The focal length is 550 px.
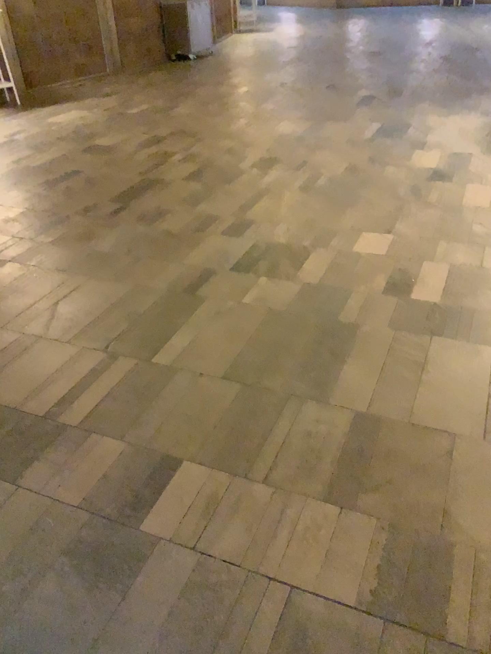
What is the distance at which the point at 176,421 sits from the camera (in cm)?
209

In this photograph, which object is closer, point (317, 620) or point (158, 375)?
point (317, 620)

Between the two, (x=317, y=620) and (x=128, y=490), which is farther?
(x=128, y=490)

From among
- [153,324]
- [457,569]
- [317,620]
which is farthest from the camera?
[153,324]

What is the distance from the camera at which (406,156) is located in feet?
15.1

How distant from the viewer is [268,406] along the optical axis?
2.14m

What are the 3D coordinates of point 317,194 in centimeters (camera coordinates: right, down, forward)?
(54, -94, 406)

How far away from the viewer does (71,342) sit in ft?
8.53

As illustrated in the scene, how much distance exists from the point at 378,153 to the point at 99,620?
4.25m

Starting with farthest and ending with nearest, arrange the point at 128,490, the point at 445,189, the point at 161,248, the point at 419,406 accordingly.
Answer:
1. the point at 445,189
2. the point at 161,248
3. the point at 419,406
4. the point at 128,490

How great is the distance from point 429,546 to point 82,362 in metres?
1.61

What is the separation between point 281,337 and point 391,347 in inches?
19.4

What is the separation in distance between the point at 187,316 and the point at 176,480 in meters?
1.04

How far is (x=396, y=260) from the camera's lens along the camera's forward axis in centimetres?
311

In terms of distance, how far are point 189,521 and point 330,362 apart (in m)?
0.95

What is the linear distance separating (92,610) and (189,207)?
9.79ft

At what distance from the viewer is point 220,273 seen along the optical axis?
10.2 ft

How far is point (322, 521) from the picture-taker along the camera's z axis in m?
1.68

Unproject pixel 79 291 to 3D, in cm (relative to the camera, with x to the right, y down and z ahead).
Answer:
(-92, -16, 303)

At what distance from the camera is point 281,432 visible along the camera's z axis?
79.7 inches

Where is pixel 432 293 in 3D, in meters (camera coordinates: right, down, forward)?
(0.96, -0.13, 2.77)

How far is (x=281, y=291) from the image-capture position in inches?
114

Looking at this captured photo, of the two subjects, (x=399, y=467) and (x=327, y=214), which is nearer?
(x=399, y=467)
